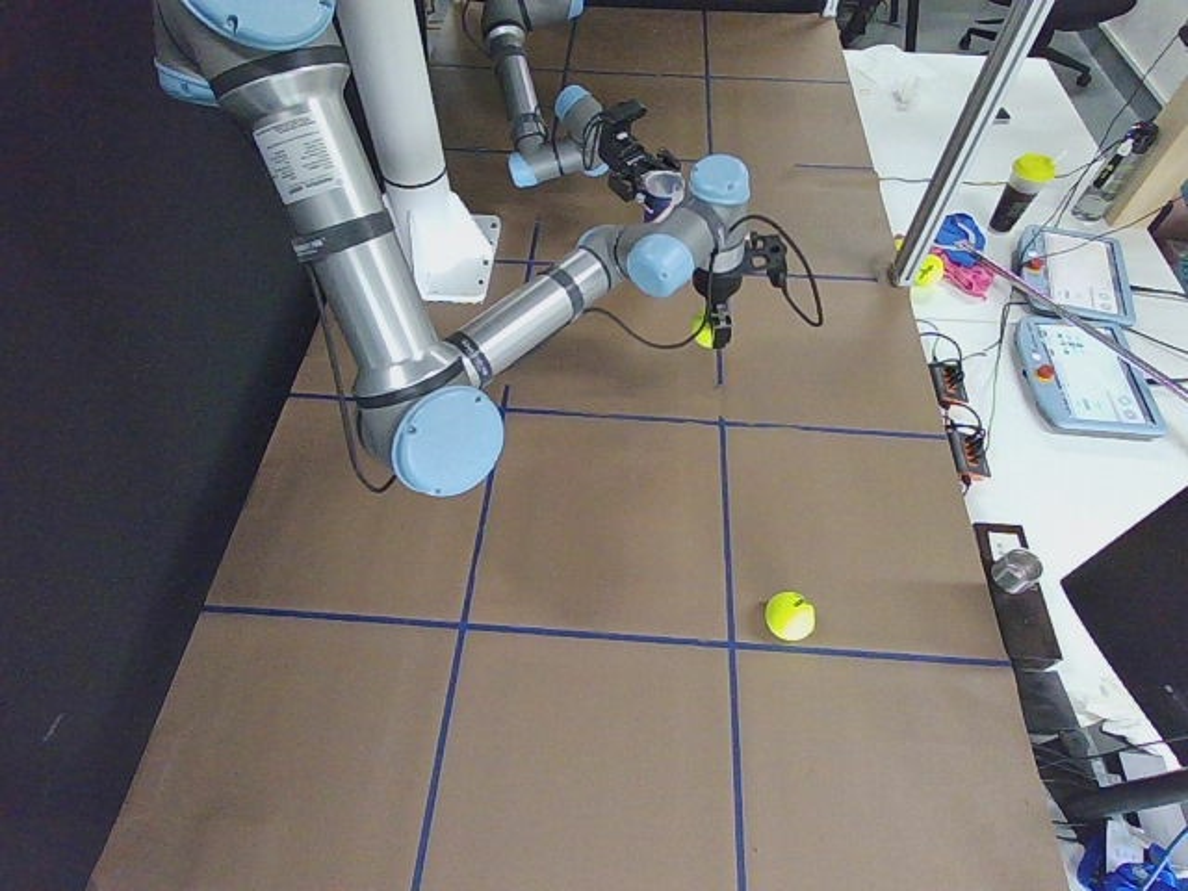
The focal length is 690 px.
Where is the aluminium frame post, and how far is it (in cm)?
(912, 253), 136.3 cm
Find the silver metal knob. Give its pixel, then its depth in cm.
(1018, 570), 108.7 cm
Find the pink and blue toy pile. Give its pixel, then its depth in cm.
(960, 238), 167.1 cm
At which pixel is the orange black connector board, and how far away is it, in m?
(966, 433), 1.297 m
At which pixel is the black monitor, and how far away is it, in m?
(1131, 598), 0.889 m
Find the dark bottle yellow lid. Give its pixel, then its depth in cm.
(1029, 171), 155.9 cm
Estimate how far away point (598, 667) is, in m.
0.990
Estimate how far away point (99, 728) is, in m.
0.974
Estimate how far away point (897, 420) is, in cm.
124.4
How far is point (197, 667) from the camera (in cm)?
99.0
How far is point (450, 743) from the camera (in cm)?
93.2
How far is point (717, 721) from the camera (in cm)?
94.8
